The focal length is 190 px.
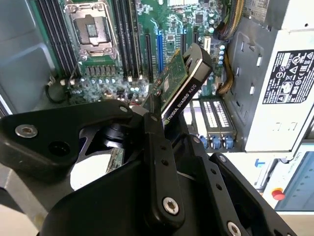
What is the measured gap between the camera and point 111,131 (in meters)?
0.10

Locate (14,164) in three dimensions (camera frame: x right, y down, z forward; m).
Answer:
(-0.045, 0.015, 0.061)

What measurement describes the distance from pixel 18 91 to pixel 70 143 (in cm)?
27.4

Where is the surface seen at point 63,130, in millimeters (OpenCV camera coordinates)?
(-35, 5, 74)

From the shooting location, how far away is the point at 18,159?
6.0 centimetres

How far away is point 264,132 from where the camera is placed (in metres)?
0.26

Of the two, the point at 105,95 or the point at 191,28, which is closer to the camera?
the point at 191,28

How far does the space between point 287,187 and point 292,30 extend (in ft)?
1.61

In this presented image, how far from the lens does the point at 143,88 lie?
15.48 inches

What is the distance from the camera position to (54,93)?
374 millimetres

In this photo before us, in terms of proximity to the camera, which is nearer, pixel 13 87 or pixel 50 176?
pixel 50 176

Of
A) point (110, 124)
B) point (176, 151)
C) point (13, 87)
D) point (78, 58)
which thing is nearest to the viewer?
point (110, 124)

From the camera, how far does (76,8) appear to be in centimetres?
31.2

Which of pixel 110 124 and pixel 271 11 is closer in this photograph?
pixel 110 124

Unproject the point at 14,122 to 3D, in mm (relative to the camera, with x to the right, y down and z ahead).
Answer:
(-48, 2, 65)

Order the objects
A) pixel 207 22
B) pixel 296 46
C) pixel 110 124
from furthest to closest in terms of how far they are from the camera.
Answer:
pixel 207 22, pixel 296 46, pixel 110 124

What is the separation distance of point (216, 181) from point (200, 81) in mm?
66

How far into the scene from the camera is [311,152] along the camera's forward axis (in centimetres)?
45.3

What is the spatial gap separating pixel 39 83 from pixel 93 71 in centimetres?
9.7

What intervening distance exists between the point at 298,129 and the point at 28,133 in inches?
11.95

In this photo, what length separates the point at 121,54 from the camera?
0.35 metres

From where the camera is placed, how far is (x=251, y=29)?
0.25m

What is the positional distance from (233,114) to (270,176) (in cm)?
30.5
